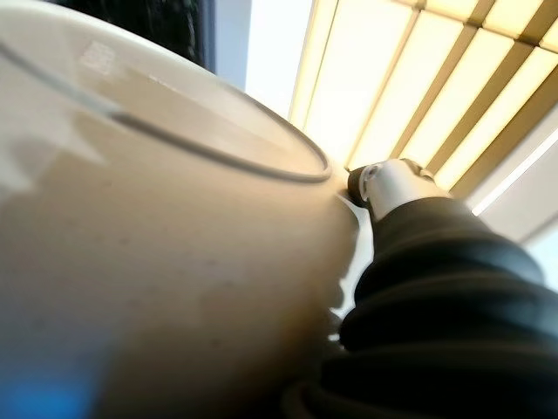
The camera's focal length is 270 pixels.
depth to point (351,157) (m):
1.12
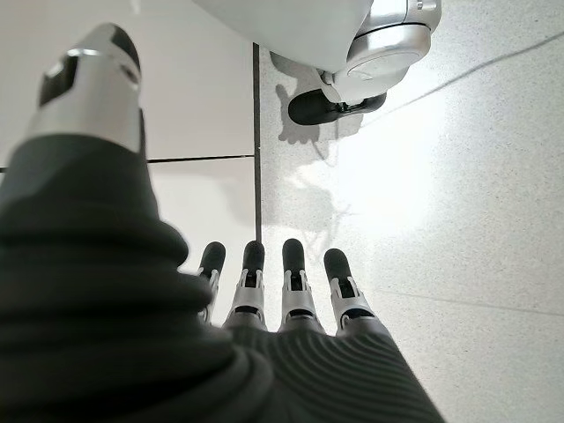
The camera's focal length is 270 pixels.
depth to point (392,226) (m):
0.60
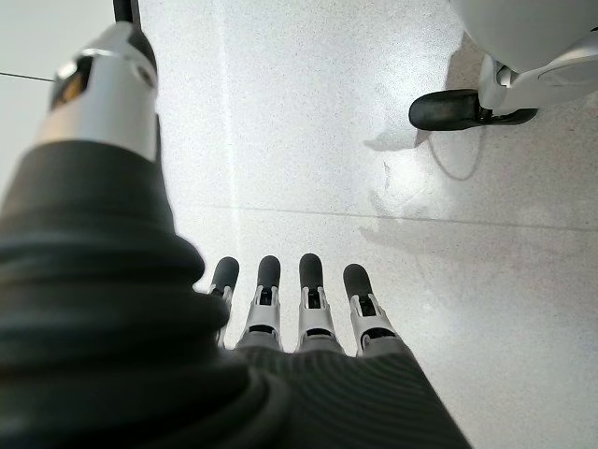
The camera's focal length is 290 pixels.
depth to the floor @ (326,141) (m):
0.69
